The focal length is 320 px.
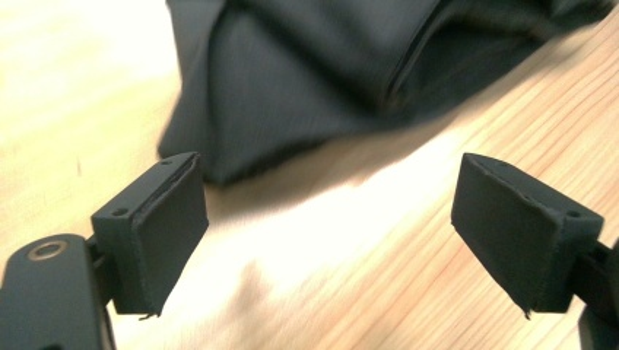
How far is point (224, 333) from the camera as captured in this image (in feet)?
0.43

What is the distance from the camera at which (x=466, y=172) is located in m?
0.10

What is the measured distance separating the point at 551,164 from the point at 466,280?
8.6cm

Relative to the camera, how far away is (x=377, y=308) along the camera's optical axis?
0.14 m

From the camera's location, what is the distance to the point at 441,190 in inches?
6.41

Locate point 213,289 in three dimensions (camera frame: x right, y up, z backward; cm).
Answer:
(-4.3, -5.1, -14.0)

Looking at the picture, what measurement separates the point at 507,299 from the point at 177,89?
208mm

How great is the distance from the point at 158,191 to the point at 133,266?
18 mm

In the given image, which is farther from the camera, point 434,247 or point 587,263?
point 434,247

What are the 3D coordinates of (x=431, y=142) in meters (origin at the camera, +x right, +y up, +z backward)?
(0.068, 0.019, -0.177)

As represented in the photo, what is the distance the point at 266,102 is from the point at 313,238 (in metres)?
0.08

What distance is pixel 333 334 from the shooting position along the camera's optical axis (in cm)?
13.2

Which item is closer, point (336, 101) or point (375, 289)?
point (375, 289)

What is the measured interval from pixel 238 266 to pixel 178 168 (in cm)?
7.2

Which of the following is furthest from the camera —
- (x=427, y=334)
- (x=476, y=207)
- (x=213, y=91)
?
(x=213, y=91)

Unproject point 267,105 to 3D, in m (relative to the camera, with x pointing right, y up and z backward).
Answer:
(-0.024, 0.040, -0.180)

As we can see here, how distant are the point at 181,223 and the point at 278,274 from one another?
0.07 meters

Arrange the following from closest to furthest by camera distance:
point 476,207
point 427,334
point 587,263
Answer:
point 587,263
point 476,207
point 427,334

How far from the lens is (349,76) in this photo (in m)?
0.18

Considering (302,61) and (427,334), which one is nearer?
(427,334)

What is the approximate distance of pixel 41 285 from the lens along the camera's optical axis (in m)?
0.06

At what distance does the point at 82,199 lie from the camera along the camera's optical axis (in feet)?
0.53

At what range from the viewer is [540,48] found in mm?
213
